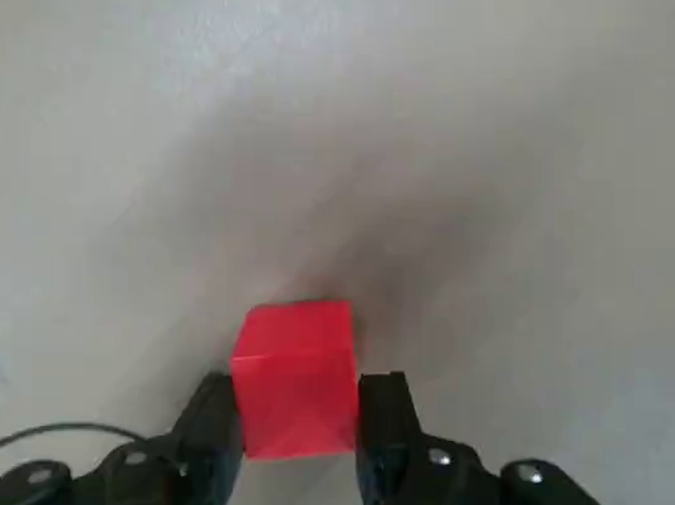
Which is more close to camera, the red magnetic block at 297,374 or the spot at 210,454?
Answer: the spot at 210,454
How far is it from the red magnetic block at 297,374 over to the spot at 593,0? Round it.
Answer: 14 cm
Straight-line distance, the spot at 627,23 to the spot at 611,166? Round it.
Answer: 4 cm
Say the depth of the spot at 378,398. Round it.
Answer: 13 cm
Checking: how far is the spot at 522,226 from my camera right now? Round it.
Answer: 17 cm
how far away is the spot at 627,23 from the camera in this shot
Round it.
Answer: 15 cm
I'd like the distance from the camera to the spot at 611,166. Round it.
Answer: 16 cm
